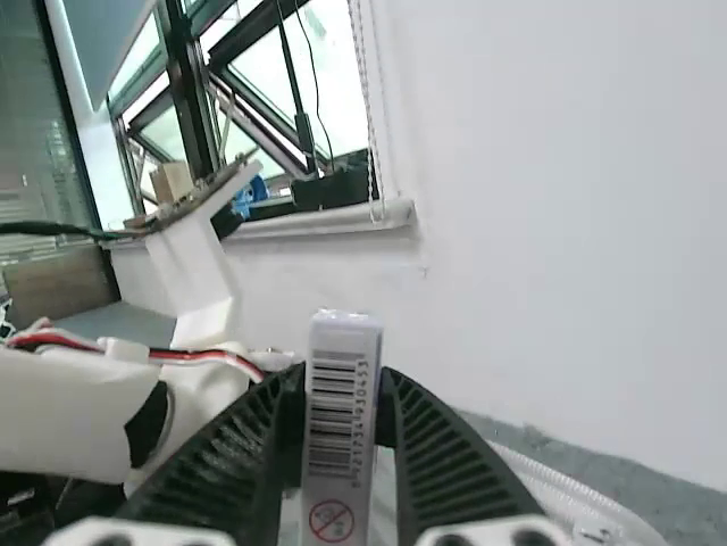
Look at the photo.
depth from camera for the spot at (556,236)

52.3cm

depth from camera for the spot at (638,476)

44.2cm

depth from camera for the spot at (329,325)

11.6cm

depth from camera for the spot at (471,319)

64.0cm

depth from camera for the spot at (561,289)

53.3cm

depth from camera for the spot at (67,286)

200.5cm

